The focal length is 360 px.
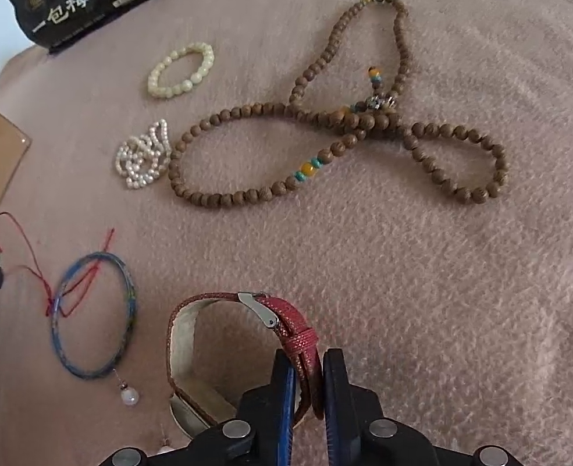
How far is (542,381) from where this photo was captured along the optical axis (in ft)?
0.314

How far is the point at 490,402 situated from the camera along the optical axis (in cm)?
10.0

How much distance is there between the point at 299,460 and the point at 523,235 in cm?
12.3

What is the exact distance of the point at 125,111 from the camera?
244 millimetres

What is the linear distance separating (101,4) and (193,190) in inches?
15.34

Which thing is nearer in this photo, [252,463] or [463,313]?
[252,463]

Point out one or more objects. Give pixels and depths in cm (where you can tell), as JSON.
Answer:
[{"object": "long brown bead necklace", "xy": [345, 142]}, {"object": "wristwatch", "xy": [252, 346], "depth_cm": 13.8}]

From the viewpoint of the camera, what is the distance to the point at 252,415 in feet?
0.259

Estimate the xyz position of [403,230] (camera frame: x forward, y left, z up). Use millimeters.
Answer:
(137, -46, 2)

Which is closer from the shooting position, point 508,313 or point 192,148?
point 508,313

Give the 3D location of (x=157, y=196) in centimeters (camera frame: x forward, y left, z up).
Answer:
(19.0, 7.2, 2.1)

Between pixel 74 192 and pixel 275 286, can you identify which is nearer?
pixel 275 286

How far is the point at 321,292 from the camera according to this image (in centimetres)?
13.8

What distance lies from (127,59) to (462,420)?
371 millimetres

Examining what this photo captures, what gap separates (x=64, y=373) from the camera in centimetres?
16.6

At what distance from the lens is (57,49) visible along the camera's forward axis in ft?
1.344

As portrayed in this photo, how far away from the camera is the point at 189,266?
0.163m
